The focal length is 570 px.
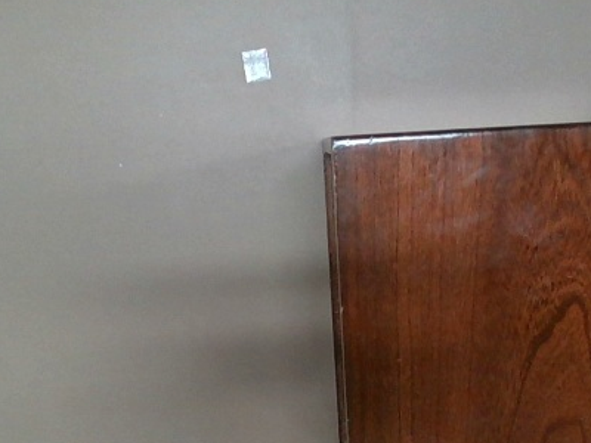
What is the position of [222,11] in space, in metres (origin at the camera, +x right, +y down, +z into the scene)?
(-0.069, -0.199, 0.552)

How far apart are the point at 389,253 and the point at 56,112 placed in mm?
373

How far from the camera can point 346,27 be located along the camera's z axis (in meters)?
0.55

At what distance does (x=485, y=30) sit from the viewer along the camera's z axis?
55.5 centimetres

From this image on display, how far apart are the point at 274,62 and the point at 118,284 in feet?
0.89

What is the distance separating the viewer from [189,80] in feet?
1.84

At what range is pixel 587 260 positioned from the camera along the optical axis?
0.37 meters

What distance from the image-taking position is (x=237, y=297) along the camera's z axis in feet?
1.92

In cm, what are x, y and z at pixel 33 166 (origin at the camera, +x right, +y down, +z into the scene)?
(-25.8, -5.4, 57.0)

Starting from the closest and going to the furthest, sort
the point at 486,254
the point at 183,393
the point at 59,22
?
1. the point at 486,254
2. the point at 59,22
3. the point at 183,393

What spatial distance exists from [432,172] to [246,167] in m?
0.25

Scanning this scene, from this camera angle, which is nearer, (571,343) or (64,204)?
(571,343)

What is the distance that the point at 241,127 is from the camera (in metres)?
0.57

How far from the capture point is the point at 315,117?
1.854 feet

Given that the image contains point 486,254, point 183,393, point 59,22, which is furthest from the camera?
point 183,393

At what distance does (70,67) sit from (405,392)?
0.43 meters

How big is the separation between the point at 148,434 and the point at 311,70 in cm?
41.5

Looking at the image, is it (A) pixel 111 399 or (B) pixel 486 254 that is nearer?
(B) pixel 486 254

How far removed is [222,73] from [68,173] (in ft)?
0.59

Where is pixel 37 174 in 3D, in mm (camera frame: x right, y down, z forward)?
(-255, -46, 572)

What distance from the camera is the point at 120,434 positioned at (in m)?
0.60

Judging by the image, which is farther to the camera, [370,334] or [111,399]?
[111,399]

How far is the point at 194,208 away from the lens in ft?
1.89
